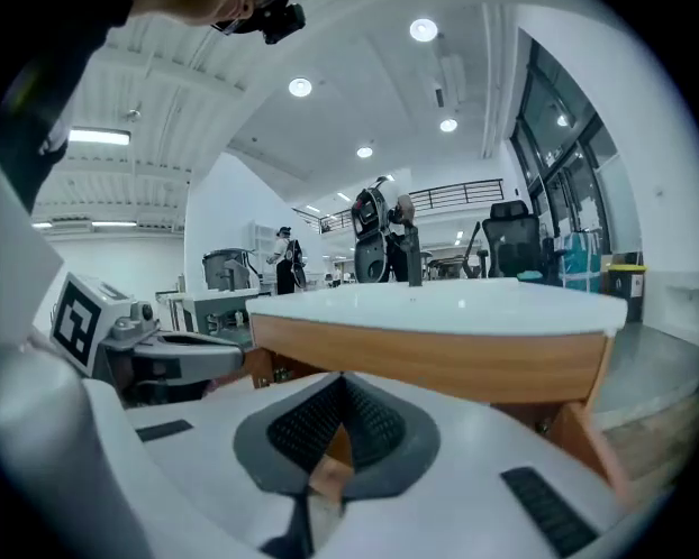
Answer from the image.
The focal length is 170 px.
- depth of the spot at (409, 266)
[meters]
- Roughly 0.477 meters
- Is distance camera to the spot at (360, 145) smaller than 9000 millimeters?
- Yes
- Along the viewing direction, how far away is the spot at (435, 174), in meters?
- Roughly 5.183 meters
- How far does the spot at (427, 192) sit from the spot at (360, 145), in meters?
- Roughly 2.881 meters
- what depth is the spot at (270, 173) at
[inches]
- Roughly 246.8 inches
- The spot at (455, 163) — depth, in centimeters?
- Roughly 475.9 centimeters
